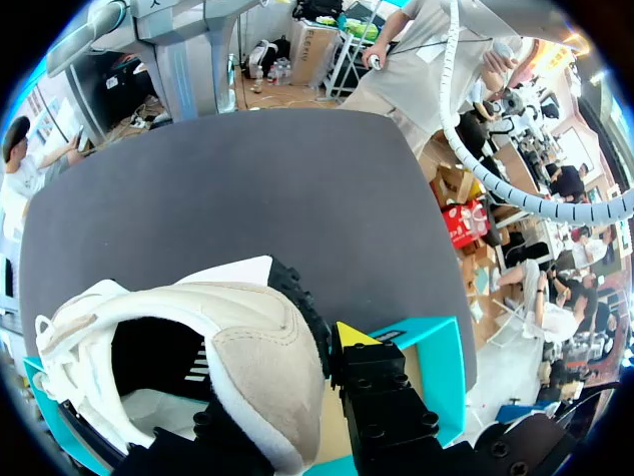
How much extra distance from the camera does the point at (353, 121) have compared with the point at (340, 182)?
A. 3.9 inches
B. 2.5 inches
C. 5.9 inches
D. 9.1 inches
A. 3.9 inches
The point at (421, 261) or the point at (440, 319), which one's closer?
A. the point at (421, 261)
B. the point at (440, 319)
B. the point at (440, 319)
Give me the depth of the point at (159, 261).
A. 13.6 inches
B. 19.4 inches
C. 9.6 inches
A. 13.6 inches
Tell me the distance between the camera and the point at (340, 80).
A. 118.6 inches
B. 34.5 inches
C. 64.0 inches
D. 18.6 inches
C. 64.0 inches
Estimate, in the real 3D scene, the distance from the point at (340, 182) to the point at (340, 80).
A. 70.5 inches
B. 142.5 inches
A. 70.5 inches
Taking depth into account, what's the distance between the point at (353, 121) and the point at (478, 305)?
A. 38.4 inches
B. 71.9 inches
B. 71.9 inches
